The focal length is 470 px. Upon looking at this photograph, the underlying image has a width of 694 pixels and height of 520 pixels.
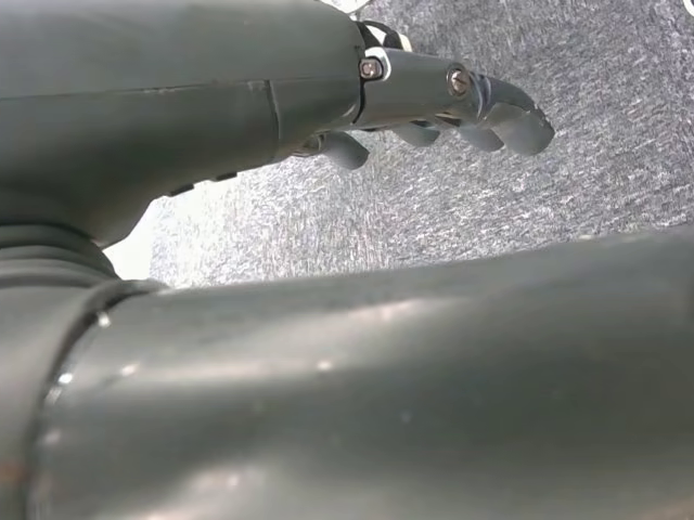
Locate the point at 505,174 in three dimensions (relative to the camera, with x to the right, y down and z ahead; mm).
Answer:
(174, -93, 499)

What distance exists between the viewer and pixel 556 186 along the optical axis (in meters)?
0.46

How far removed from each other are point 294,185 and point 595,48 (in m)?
0.45

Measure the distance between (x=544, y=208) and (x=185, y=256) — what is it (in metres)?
0.67

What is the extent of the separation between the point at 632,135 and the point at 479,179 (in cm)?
15.8

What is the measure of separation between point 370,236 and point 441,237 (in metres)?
0.11

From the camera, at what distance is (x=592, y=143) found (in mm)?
442

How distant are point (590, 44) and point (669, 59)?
0.264 ft

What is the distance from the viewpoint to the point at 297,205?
72.0cm

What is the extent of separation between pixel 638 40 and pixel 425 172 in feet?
0.84

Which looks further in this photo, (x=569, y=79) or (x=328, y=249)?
(x=328, y=249)

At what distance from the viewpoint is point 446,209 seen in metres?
0.54

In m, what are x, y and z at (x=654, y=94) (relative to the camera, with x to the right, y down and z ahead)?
(0.286, -0.155, 0.410)

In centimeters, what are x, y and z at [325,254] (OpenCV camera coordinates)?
(-2.7, -0.8, 66.1)

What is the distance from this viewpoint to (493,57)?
0.54 m

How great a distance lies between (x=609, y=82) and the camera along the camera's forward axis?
441 millimetres

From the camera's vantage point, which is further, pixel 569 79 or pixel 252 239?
pixel 252 239

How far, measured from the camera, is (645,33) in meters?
0.43

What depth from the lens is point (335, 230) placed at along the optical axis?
65.7 cm

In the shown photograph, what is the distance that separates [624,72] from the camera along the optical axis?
43.4cm
